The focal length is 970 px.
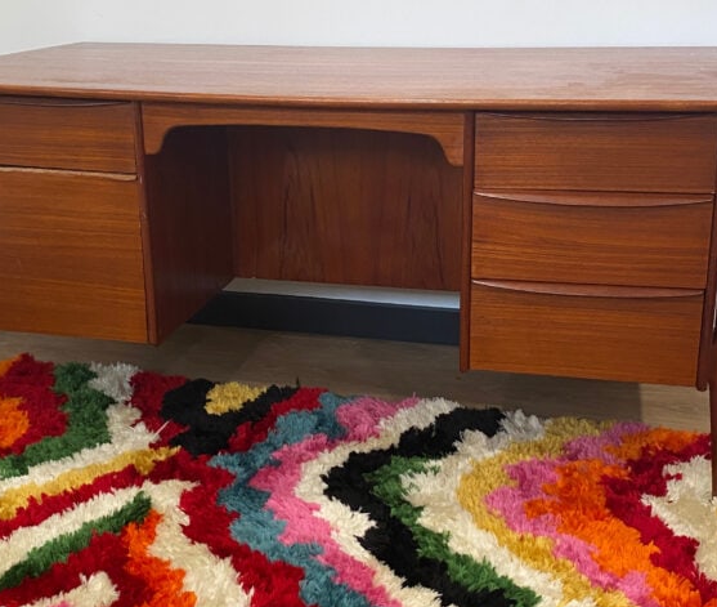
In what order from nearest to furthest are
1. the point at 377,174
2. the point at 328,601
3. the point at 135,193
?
the point at 328,601
the point at 135,193
the point at 377,174

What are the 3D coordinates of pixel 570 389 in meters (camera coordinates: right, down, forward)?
(0.44, 0.18, 2.04)

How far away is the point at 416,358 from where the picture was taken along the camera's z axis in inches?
86.7

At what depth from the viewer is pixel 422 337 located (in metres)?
2.28

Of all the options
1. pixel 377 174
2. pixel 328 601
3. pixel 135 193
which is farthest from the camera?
pixel 377 174

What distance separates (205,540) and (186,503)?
0.36 ft

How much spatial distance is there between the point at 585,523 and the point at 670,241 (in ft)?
1.50

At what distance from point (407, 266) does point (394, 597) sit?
873 mm

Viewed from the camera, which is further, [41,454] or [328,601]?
[41,454]

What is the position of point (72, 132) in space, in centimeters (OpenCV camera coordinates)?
(-49, -29, 164)

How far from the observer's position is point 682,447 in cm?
176

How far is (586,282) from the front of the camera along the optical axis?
60.3 inches

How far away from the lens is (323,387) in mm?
2070

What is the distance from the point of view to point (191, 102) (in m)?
1.56

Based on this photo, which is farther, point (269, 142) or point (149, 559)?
point (269, 142)

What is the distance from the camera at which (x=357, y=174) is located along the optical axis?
2058 millimetres

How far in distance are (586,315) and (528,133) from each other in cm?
30

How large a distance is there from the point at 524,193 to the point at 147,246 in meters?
0.66

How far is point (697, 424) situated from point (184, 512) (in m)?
0.98

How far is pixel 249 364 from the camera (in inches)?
85.9

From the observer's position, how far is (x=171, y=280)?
1819mm

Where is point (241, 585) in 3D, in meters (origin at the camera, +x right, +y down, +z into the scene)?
(-0.17, 0.40, 1.40)

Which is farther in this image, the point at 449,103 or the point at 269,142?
the point at 269,142
